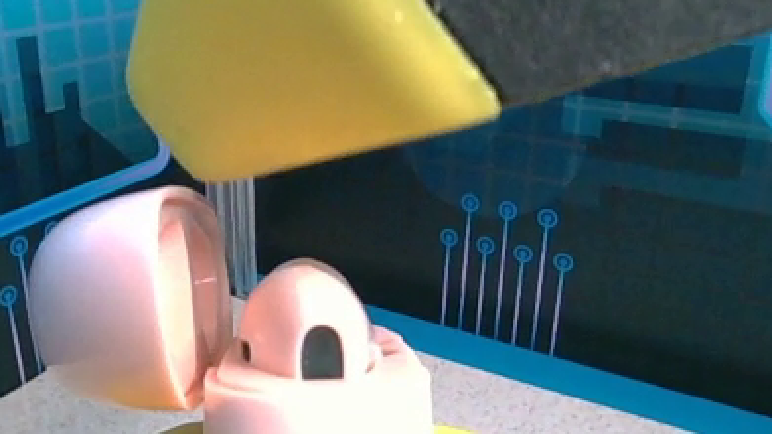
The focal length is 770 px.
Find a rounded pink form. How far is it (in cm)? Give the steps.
Pixel: (129, 277)
Endpoints: (129, 196), (129, 405)
Size in the image = 405 − 196 = 209 px
True size ≈ 2.1 cm
Depth = focal length × true size ÷ size in the image = 770 × 2.1 ÷ 209 = 7.7 cm
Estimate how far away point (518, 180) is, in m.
0.692
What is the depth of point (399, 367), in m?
0.065
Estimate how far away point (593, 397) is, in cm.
65.8
